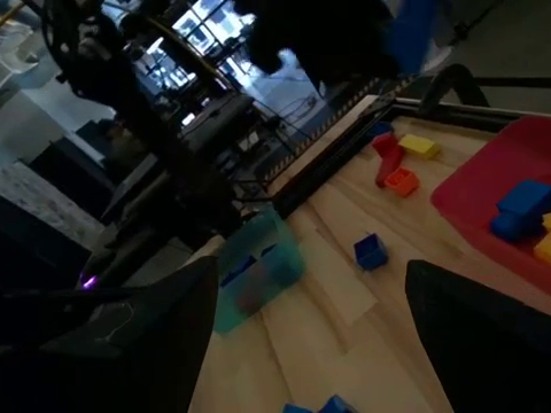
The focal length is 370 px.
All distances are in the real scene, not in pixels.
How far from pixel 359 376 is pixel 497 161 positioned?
248 mm

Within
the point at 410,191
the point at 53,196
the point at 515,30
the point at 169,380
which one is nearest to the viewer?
the point at 169,380

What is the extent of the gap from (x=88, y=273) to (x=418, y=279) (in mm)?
1159

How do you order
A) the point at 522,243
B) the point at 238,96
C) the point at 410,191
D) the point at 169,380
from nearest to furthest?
the point at 169,380, the point at 522,243, the point at 410,191, the point at 238,96

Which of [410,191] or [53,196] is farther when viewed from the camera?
[53,196]

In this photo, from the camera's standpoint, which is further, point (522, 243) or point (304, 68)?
point (522, 243)

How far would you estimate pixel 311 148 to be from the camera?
2.713 feet

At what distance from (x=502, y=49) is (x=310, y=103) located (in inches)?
68.55

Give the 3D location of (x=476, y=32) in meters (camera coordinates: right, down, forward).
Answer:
(1.459, -1.260, 2.657)

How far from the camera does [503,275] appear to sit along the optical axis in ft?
1.06

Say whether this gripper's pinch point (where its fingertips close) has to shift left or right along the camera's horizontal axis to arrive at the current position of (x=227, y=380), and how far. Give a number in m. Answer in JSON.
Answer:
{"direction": "left", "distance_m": 0.073}

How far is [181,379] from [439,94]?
0.60 metres

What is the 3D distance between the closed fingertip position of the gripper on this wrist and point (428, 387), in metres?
0.26

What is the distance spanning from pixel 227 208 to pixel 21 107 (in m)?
4.94

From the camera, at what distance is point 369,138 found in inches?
26.50

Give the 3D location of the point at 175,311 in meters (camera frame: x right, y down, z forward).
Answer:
(-0.020, 0.021, 0.073)

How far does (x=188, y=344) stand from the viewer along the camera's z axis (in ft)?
0.27

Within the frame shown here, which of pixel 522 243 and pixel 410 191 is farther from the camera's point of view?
pixel 410 191

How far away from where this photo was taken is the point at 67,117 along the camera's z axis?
4599 millimetres

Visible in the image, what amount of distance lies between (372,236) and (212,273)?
0.37 meters

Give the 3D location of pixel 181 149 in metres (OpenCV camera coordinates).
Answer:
(-0.150, -0.091, 0.598)

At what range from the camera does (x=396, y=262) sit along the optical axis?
1.388 feet

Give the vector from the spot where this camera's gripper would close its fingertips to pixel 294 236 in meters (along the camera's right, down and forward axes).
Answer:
(0.019, 0.031, 0.508)

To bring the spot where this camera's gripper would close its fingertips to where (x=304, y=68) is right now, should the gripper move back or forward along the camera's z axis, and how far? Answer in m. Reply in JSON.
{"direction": "forward", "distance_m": 0.187}

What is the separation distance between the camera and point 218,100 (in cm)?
123.0

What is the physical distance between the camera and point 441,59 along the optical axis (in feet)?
8.95

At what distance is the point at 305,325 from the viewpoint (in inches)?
17.74
